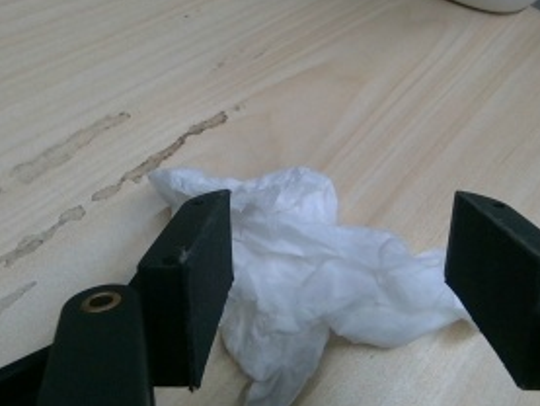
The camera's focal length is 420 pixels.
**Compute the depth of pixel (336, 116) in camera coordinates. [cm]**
18.6cm

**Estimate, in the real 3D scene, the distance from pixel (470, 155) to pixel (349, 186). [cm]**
6.5cm

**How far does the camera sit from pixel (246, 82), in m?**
0.187m

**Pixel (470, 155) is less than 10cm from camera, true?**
no

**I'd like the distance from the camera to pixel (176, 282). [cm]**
7.0cm

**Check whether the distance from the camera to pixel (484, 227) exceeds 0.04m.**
yes

